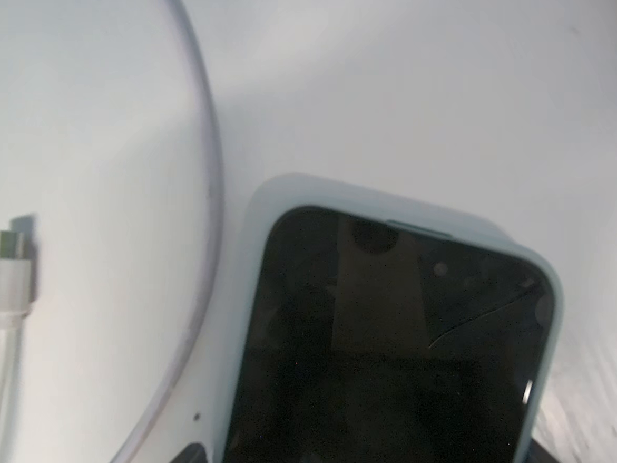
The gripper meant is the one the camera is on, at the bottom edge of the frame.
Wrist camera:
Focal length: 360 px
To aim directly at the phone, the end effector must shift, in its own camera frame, up.
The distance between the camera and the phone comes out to 8.8 centimeters.
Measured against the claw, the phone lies right.
